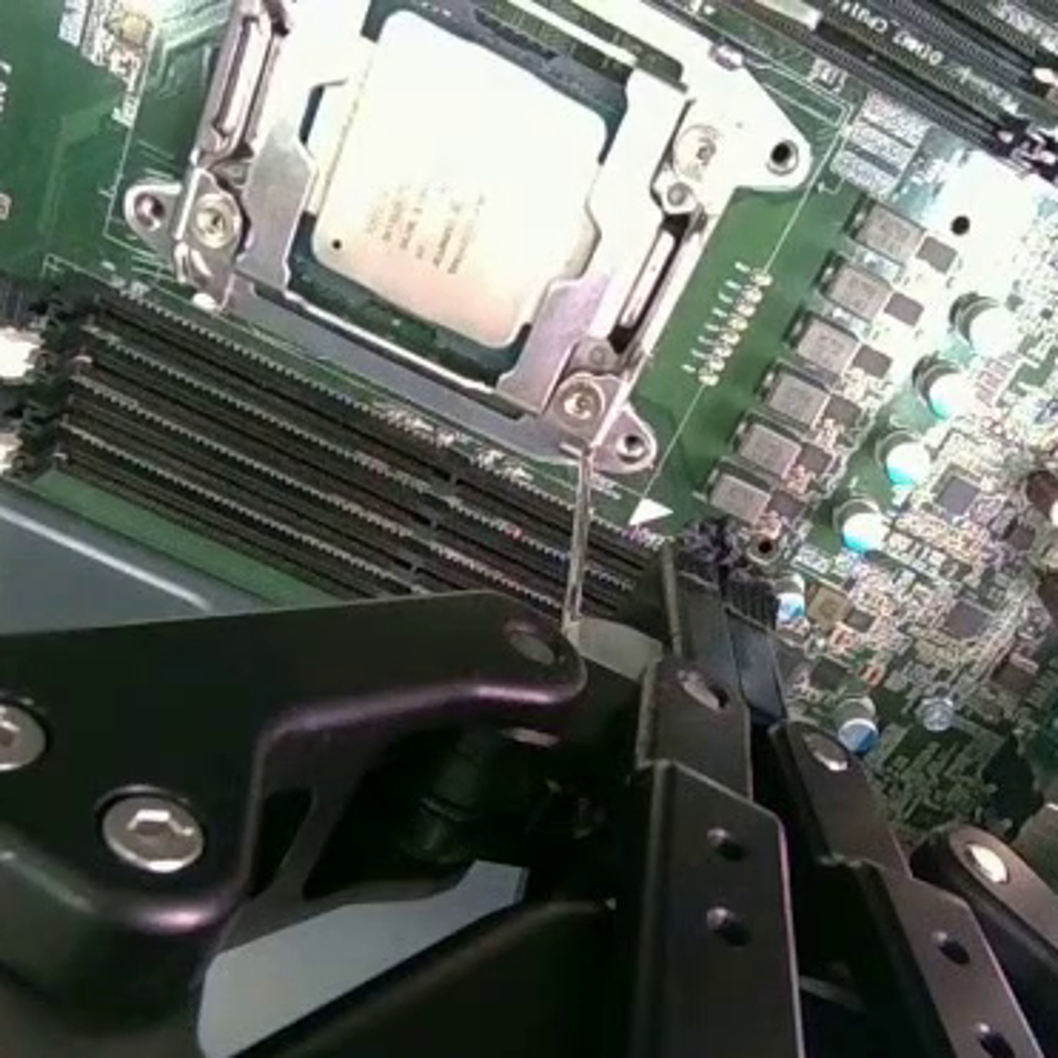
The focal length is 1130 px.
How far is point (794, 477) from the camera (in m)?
0.212
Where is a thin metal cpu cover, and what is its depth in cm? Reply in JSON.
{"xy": [623, 303], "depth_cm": 19.4}
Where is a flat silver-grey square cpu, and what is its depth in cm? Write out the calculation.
Location: (452, 178)
Edges: (395, 307), (523, 69)
Apparent size = √((523 - 395)² + (307 - 69)²) = 270 px
True size ≈ 4.3 cm
Depth = focal length × true size / apparent size = 1130 × 4.3 / 270 = 18.0 cm
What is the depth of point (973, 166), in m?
0.185
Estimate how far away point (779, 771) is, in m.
0.121
